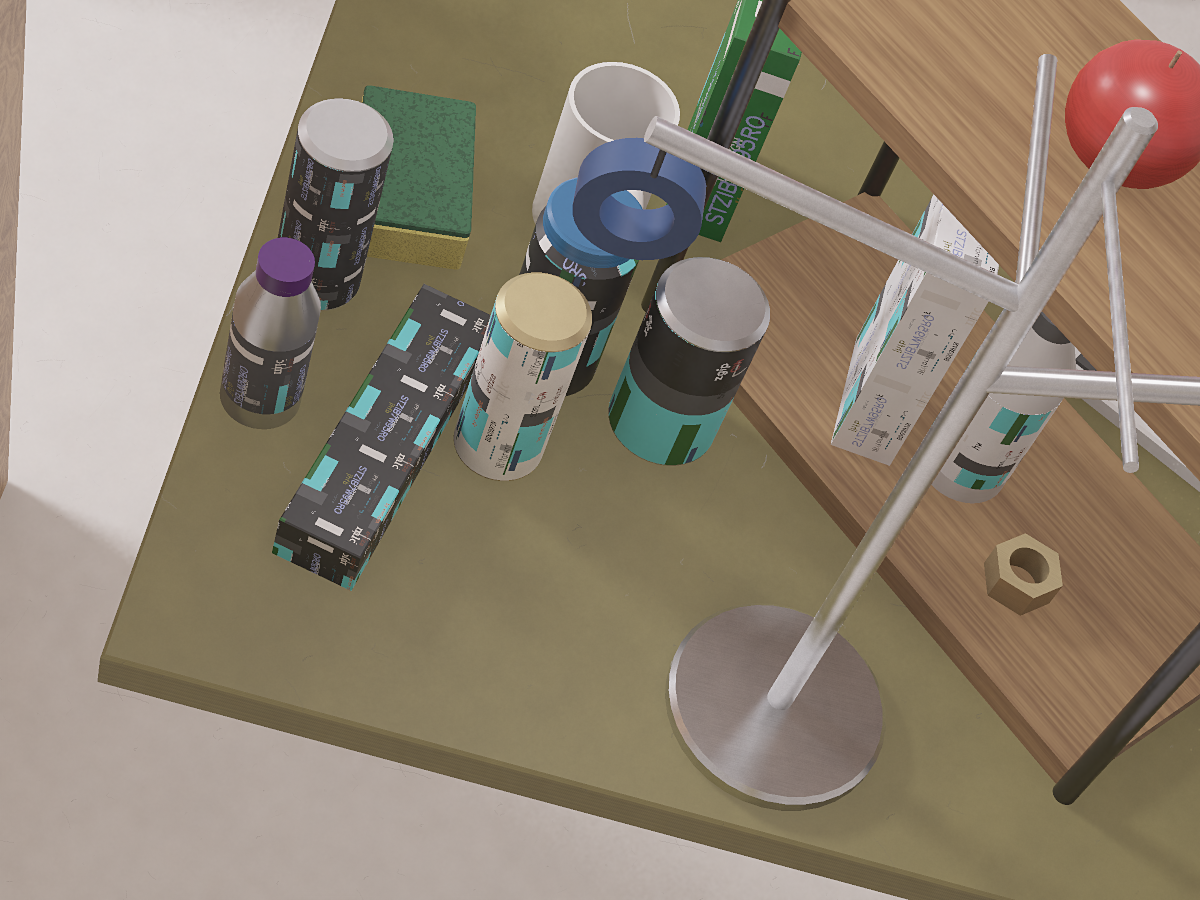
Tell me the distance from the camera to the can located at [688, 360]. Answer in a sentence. The camera is separated from the can located at [688, 360] by 1.25 m.
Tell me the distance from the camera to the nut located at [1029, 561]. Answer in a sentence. The camera is separated from the nut located at [1029, 561] by 1.32 m.
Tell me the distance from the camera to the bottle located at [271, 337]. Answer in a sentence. The camera is separated from the bottle located at [271, 337] by 1.21 m.
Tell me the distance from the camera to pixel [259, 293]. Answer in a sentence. The camera is separated from pixel [259, 293] by 1.20 m.
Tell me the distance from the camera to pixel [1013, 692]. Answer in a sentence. The camera is separated from pixel [1013, 692] by 1.28 m.
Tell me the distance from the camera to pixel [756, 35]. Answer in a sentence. The camera is separated from pixel [756, 35] by 1.21 m.
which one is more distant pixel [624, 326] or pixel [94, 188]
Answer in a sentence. Between pixel [624, 326] and pixel [94, 188], the one lying at greater depth is pixel [94, 188].
